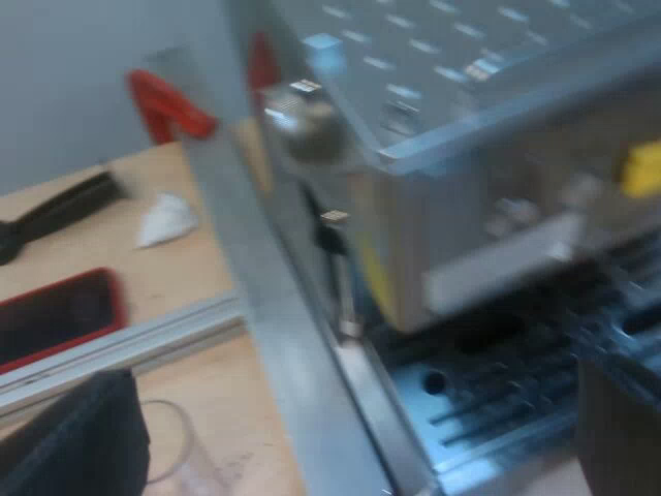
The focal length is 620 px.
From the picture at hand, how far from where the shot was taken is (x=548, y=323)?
44.8 centimetres

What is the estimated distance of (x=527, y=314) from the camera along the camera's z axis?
0.454 m

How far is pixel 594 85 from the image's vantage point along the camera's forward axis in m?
0.199

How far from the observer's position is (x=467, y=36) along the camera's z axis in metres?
0.216

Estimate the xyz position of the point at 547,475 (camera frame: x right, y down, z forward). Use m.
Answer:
(0.146, 0.148, 0.441)

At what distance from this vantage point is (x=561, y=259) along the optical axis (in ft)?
0.875

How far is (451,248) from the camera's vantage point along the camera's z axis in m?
0.230

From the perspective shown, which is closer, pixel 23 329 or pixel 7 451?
pixel 7 451

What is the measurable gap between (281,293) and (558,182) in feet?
0.987

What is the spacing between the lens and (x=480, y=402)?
16.45 inches

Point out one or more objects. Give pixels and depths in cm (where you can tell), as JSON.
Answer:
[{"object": "espresso machine", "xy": [466, 155], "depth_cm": 19.7}, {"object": "tabletop", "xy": [196, 259], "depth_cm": 59.3}, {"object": "measuring glass", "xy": [176, 454]}]

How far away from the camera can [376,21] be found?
0.746 ft

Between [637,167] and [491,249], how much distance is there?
0.199 feet

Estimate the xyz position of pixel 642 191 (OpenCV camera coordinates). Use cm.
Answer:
(11.7, -2.8, 24.4)

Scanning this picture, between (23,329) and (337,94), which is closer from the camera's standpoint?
(337,94)

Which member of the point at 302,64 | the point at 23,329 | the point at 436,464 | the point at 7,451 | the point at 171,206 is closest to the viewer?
the point at 7,451

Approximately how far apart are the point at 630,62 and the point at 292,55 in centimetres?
12.0

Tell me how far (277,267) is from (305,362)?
0.094 meters
